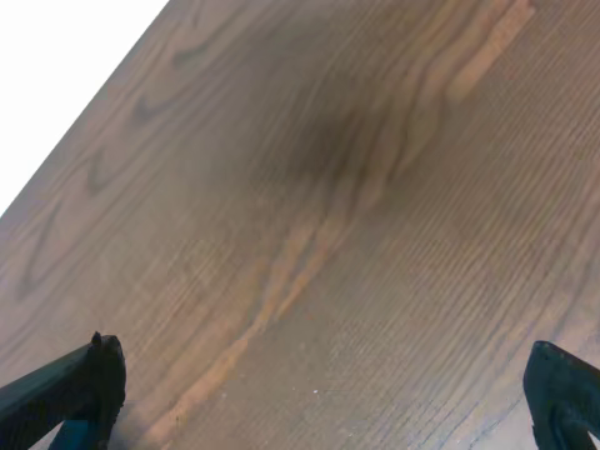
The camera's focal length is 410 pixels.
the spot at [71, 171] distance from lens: 47.0 cm
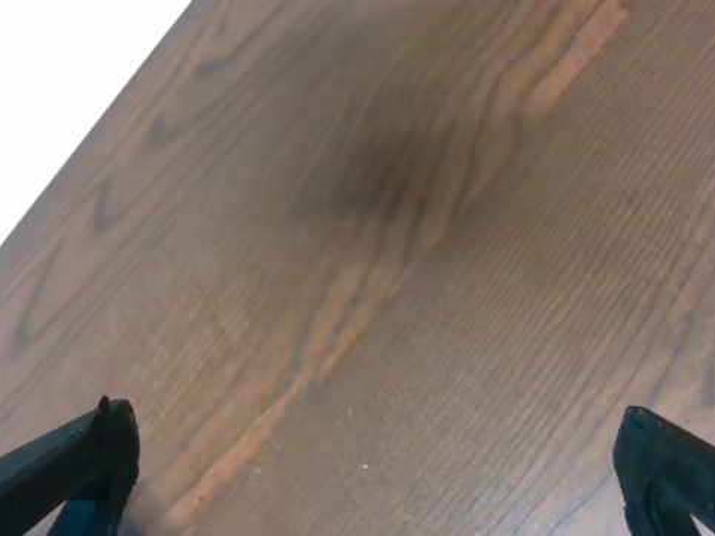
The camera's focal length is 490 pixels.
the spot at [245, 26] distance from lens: 43.4 cm
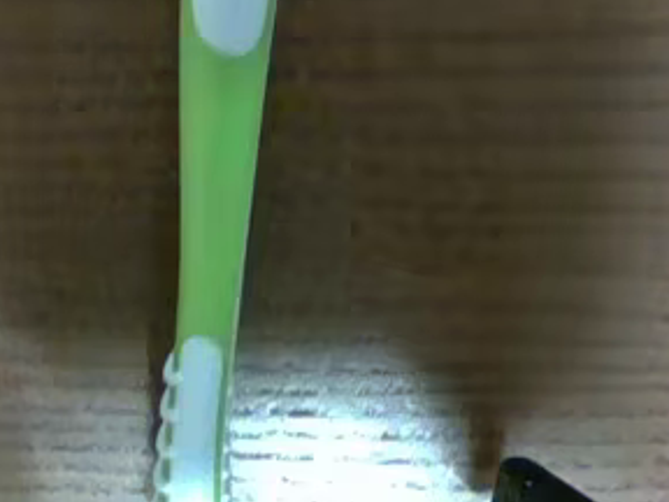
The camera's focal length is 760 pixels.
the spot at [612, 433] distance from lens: 10.5 cm
